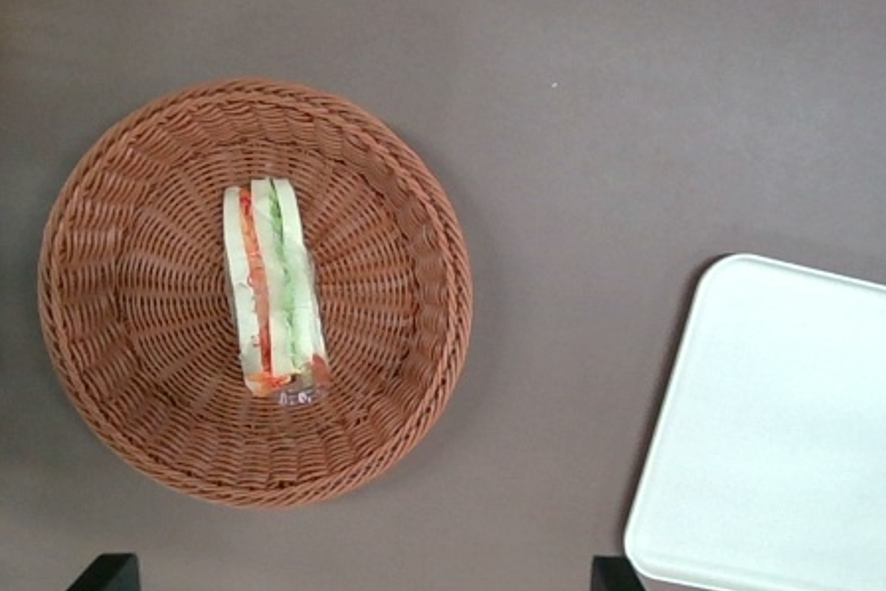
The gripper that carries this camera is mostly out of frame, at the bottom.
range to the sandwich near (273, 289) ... 47.8 centimetres.
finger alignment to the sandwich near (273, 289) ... 8.2 centimetres left / 1.9 centimetres up.
